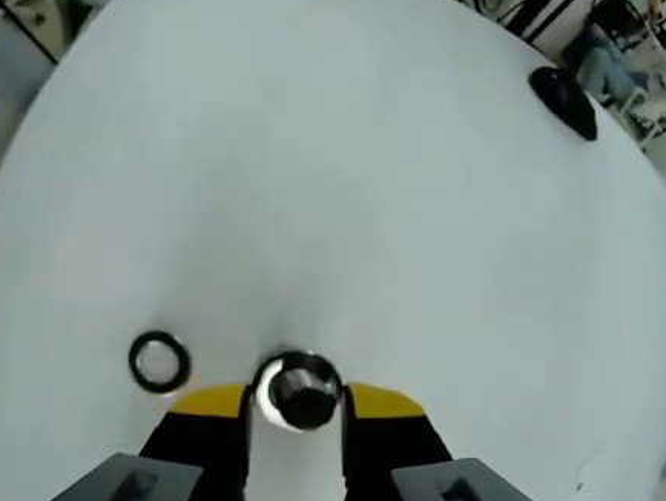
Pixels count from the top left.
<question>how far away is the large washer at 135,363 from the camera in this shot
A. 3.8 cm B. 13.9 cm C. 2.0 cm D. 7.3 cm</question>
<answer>B</answer>
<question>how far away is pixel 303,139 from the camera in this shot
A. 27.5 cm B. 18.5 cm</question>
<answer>B</answer>
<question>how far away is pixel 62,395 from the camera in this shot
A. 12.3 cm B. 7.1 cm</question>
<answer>A</answer>
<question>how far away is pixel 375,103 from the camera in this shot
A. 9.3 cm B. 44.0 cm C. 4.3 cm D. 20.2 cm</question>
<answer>D</answer>
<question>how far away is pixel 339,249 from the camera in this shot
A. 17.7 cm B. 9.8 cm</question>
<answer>A</answer>
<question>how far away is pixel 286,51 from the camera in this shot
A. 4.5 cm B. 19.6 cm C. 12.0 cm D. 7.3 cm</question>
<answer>B</answer>
